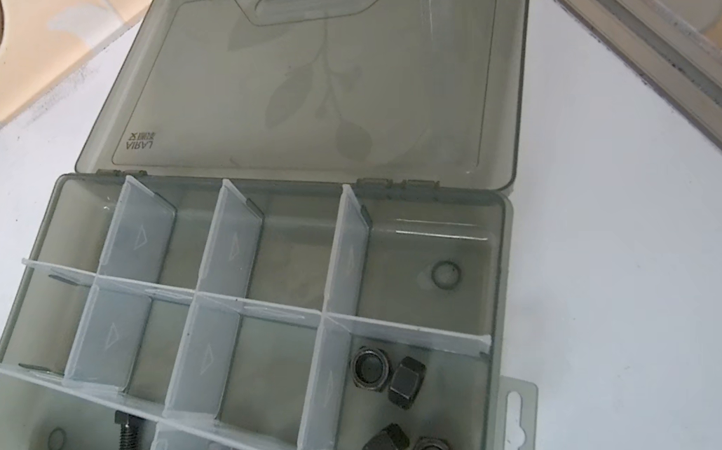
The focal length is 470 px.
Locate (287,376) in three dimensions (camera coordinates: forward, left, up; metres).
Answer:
(0.268, 0.044, -0.083)

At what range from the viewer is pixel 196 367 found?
0.242 metres

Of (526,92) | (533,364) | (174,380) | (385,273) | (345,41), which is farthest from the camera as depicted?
(345,41)

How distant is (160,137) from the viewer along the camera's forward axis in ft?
1.113

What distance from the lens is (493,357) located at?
0.680 ft

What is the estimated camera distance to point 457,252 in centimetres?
27.4

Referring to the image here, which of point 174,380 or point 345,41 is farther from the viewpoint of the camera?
point 345,41

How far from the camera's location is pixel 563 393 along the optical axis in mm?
243

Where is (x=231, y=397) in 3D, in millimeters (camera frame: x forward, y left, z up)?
(270, 78, -97)

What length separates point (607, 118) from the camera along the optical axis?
0.939ft

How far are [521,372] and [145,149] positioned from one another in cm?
28.2

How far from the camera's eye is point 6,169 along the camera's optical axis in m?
0.391

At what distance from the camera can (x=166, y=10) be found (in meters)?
0.397

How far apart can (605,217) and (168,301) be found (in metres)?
0.258

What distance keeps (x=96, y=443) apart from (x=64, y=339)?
75mm

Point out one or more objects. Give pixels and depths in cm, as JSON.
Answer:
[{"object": "grey organizer box", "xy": [498, 278], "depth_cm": 22.1}]

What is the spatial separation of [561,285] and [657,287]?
38mm

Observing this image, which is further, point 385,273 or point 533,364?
point 385,273
